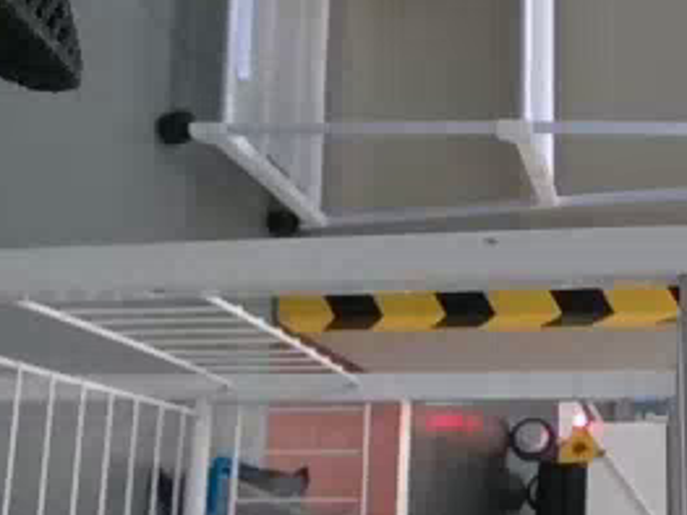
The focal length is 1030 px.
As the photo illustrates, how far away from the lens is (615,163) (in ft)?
5.280

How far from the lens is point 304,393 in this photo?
582 mm

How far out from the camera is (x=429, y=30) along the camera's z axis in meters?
1.790

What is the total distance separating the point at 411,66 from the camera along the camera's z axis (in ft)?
5.836

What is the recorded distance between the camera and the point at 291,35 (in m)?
1.732

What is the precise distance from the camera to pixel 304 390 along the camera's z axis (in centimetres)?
58.1

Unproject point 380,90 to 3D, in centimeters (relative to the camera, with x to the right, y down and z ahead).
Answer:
(6.8, -28.2, 178.4)

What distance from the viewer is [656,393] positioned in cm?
52.7

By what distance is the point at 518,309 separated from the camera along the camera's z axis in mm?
1609

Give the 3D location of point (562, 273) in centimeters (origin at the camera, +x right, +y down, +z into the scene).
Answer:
(6.1, 0.4, 28.2)

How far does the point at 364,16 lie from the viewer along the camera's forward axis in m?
1.838
